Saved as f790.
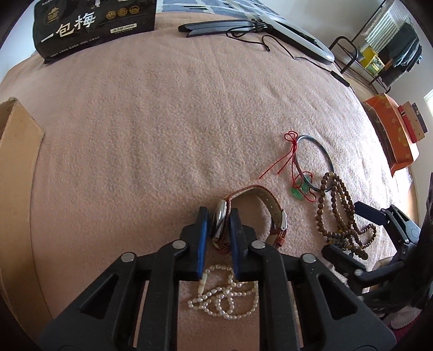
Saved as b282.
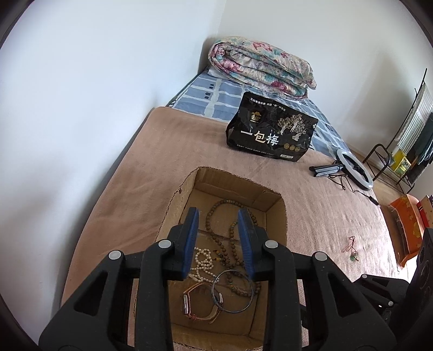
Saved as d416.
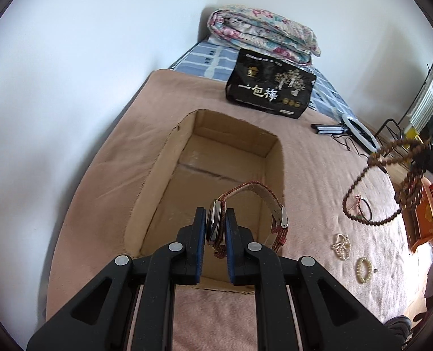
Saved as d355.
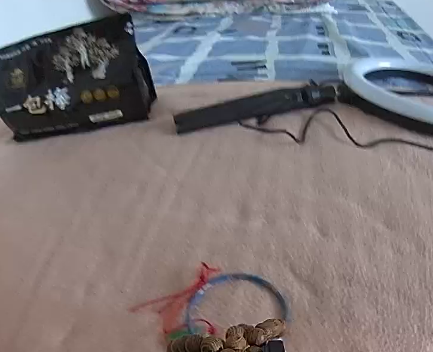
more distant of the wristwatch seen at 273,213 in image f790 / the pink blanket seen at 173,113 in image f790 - The pink blanket.
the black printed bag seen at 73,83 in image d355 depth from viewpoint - 18.6 inches.
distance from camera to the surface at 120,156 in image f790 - 4.8 inches.
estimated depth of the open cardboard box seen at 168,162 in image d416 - 10.0 inches.
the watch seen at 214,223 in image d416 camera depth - 4.3 inches.
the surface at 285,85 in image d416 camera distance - 15.5 inches.
